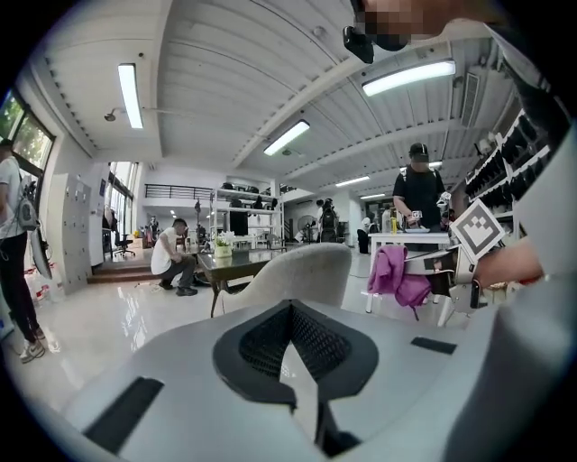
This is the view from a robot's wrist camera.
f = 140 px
What's the depth to the chair at pixel [303, 270]?
0.28 metres
Checking: how far is the spot at pixel [288, 118] from my camera right now?
2.12 metres
the spot at pixel [208, 162] further from lens than the spot at pixel [366, 169]
Return a boolean.
false
Is the spot at pixel [251, 240] nearer the camera than the spot at pixel [310, 209], or is it the reverse?
the spot at pixel [251, 240]
Check whether the distance from the camera to the spot at pixel [270, 134] is below 4 metres. Return a boolean.
true
